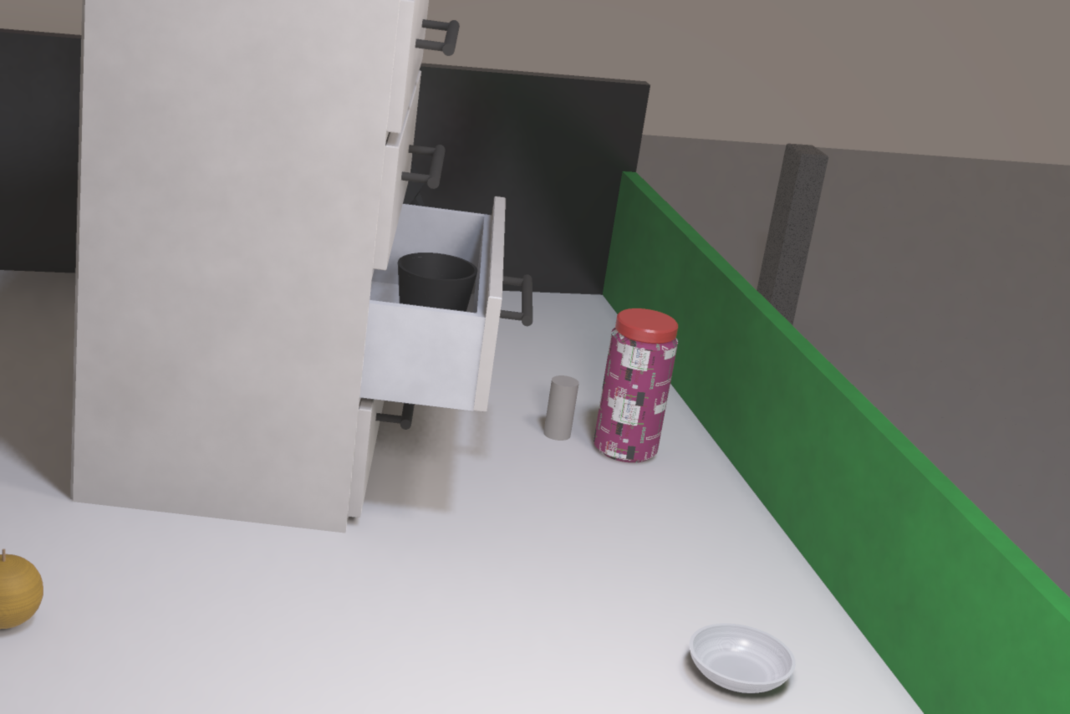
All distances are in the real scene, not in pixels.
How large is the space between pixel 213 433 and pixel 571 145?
2.637 feet

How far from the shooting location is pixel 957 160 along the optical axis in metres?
6.61

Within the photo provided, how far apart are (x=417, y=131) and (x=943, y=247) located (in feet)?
12.20

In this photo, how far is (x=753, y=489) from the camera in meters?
1.63

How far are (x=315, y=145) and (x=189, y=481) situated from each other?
1.118 ft

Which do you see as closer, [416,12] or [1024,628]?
[1024,628]

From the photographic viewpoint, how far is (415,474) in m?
1.56

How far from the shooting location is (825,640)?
1.37 m

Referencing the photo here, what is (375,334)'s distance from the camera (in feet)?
4.50

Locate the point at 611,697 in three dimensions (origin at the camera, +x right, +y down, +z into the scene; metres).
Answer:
(0.062, 0.275, 1.244)

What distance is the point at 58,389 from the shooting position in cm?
162.8

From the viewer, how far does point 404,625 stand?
1300mm

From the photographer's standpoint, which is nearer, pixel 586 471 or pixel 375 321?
pixel 375 321

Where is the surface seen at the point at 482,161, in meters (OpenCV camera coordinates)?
(-0.068, -0.255, 2.011)

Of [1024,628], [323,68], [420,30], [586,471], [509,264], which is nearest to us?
[1024,628]

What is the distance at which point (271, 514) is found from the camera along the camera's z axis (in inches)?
56.01

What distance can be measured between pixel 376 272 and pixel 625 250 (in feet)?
1.57
